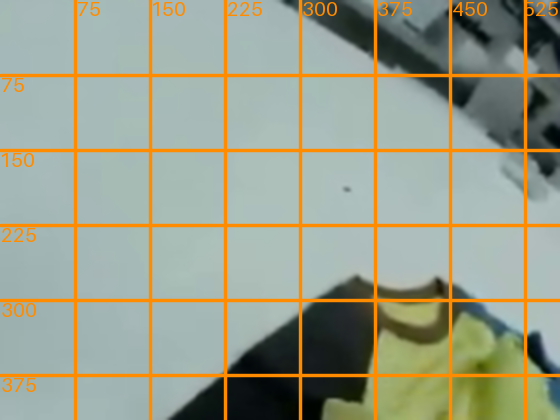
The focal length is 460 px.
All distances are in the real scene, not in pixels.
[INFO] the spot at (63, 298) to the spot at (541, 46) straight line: 126.7 in
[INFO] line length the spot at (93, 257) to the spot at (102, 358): 2.6 in
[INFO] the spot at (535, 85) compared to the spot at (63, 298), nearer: the spot at (63, 298)
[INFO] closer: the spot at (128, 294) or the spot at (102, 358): the spot at (102, 358)
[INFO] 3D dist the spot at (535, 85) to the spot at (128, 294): 110.3 in
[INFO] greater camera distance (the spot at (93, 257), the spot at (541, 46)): the spot at (541, 46)
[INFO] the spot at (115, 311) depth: 9.7 in
